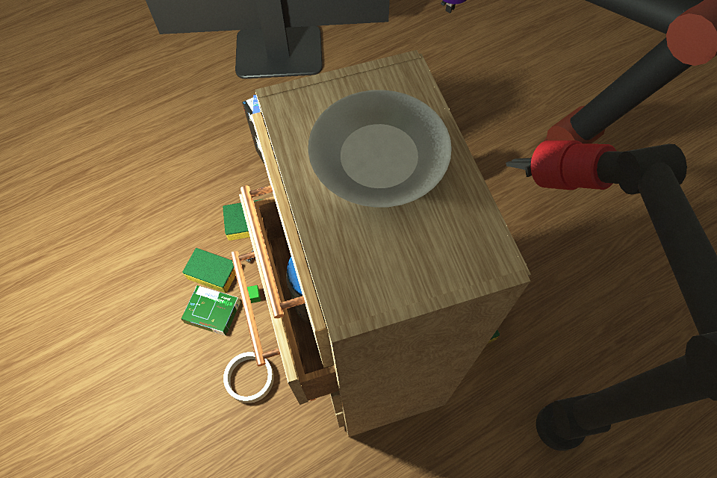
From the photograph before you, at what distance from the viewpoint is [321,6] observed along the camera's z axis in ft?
4.372

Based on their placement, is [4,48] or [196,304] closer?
[196,304]

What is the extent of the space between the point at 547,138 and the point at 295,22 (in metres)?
0.661

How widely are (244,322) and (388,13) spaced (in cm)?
80.8

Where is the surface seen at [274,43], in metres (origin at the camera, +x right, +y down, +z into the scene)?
(-0.207, -0.482, 1.391)

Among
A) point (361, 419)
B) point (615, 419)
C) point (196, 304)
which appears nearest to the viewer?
point (615, 419)

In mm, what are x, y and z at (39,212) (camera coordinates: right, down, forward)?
(-707, -59, 1250)

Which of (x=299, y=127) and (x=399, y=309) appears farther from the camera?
(x=299, y=127)

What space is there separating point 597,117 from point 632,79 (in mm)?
122

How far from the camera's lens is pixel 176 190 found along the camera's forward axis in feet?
4.174

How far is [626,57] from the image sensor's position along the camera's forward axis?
1441 mm

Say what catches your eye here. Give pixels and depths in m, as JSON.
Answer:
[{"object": "monitor", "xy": [273, 25], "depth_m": 1.341}, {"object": "plate", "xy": [379, 148], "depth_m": 0.577}]

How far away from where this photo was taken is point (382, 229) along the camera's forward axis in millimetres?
540

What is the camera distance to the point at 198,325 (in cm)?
110.8

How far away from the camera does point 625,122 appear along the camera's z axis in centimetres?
134.8

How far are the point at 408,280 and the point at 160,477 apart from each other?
0.739 meters

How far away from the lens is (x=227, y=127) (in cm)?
135.1

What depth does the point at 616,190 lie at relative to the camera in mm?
1263
